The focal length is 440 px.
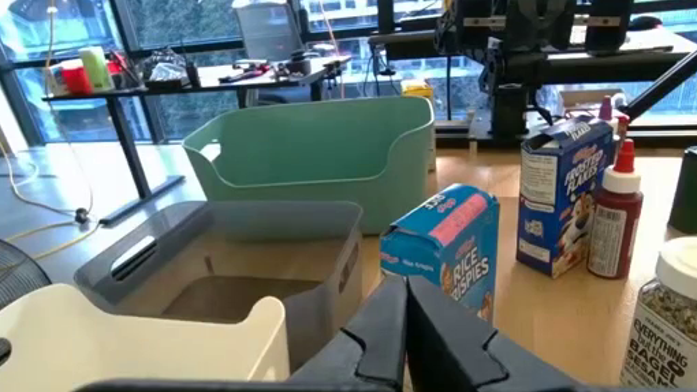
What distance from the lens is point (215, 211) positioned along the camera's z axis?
17.46 inches

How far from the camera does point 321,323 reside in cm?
29.4

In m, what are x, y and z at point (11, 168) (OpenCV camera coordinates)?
(-2.822, -0.225, 3.769)

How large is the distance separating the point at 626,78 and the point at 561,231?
2.762ft

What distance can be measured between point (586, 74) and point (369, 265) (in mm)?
870

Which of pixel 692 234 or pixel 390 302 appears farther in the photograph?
pixel 692 234

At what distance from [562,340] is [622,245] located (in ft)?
0.35

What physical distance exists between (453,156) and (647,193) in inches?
10.87

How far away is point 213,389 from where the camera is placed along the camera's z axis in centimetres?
3.5

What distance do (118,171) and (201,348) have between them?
366.2cm

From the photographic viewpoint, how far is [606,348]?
303 millimetres

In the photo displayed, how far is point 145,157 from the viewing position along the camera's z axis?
3682 millimetres

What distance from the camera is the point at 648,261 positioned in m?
0.39

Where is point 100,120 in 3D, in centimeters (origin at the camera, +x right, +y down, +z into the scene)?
(-210.0, -63.3, 382.2)

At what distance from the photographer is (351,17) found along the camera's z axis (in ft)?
11.03

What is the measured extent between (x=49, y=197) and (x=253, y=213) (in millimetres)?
3367

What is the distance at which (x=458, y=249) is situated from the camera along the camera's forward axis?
23.9 cm

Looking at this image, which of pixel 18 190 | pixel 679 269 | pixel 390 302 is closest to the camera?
pixel 390 302

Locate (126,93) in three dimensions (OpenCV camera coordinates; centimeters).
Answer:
(-104.9, -48.3, 213.8)

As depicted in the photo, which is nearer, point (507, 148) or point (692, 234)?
point (692, 234)

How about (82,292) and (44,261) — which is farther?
(44,261)

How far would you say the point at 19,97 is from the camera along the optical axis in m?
3.92

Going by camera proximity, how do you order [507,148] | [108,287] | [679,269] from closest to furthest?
[679,269] → [108,287] → [507,148]
